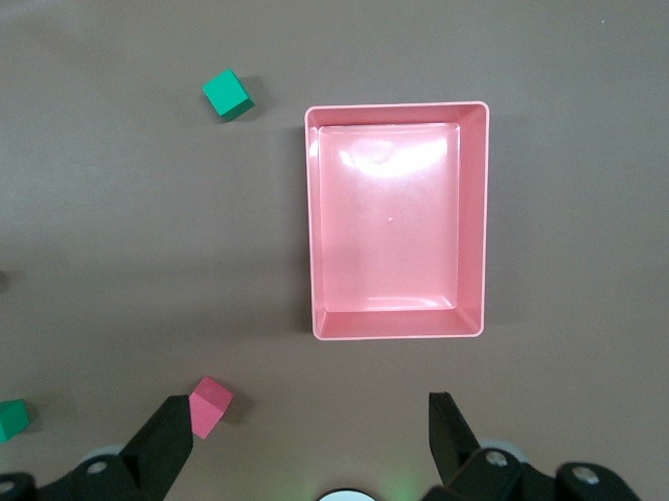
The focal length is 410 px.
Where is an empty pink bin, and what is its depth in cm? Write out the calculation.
Position in the image: (397, 326)
Edges: (396, 104), (402, 337)
Size in the image = sqrt((402 - 396)^2 + (337 - 104)^2) = 233 px
True size: about 32.4 cm
Depth = focal length * true size / size in the image = 410 * 32.4 / 233 = 57.0 cm
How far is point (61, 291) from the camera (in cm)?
67.8
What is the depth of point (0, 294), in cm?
68.1
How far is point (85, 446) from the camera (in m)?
0.724
